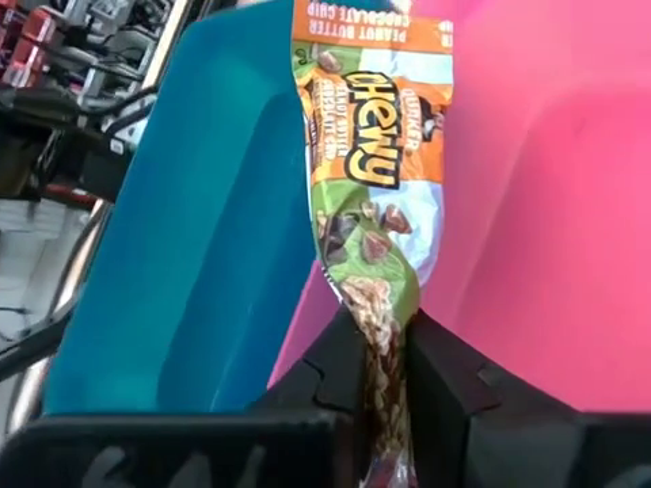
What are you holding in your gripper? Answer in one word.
Bar
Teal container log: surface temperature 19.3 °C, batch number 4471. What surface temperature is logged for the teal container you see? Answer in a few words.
19.3 °C
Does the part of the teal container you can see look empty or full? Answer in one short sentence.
The visible part of the teal container looks empty.
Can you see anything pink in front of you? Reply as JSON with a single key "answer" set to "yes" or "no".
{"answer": "yes"}
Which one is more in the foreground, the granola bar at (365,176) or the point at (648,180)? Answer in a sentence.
Comparing how far the granola bar at (365,176) and the point at (648,180) are from the camera, the nearer is the granola bar at (365,176).
